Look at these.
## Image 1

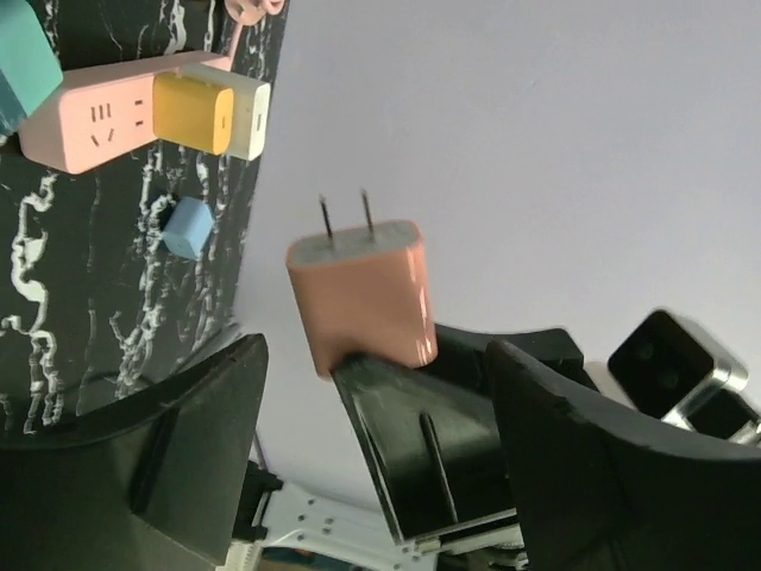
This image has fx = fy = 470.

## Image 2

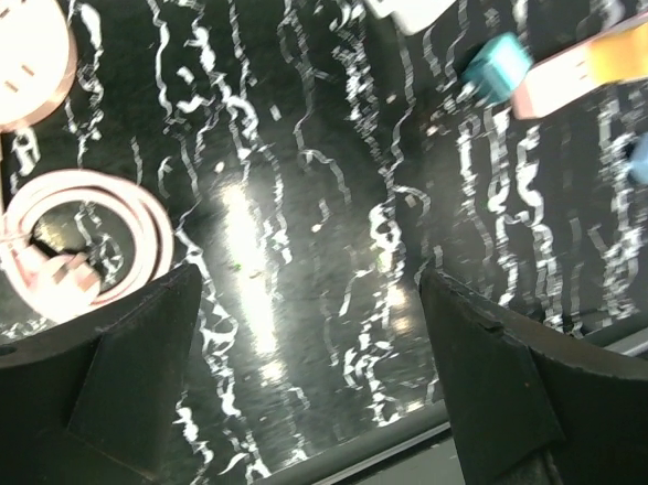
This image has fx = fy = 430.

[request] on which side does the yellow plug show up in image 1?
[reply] left
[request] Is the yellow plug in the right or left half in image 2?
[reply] right
